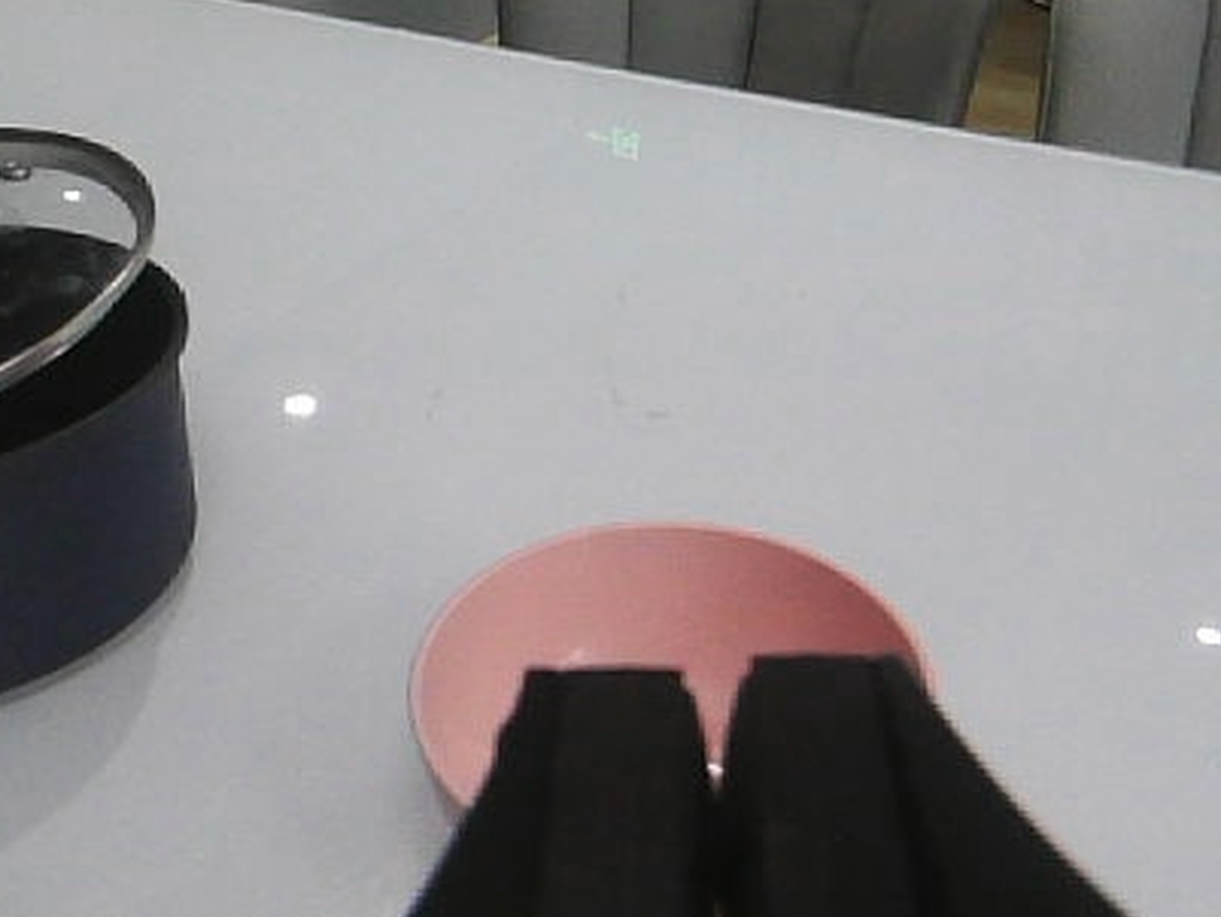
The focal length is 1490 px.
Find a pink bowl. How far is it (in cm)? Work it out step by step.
Location: (694, 599)
Edge pixels: (410, 687), (884, 607)
Size in the image = sqrt((884 - 410)^2 + (687 - 607)^2) = 481 px
Real size: about 13.1 cm
Depth = focal length * real size / size in the image = 1490 * 13.1 / 481 = 40.6 cm
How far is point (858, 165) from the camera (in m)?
0.850
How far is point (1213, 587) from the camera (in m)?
0.524
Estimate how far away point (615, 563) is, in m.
0.440
